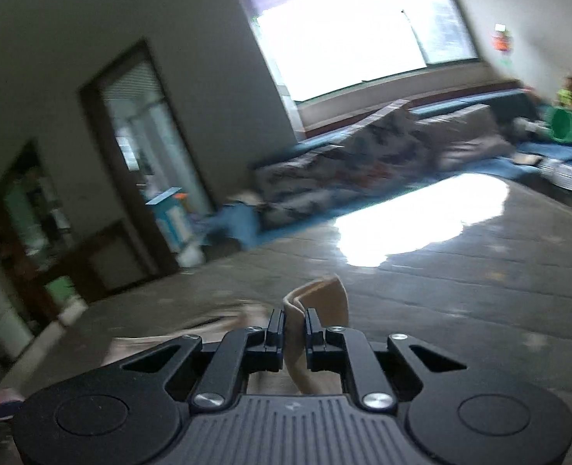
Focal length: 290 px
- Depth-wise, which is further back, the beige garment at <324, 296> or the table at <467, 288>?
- It would be the table.
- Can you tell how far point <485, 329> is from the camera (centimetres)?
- Point <485, 329> sits about 21.2 cm away.
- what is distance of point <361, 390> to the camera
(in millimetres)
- Looks like 59 mm.
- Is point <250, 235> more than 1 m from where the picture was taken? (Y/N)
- Y
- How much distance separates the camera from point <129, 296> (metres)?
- Point <129, 296> sits about 0.676 m away.
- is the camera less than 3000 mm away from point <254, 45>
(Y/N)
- Y
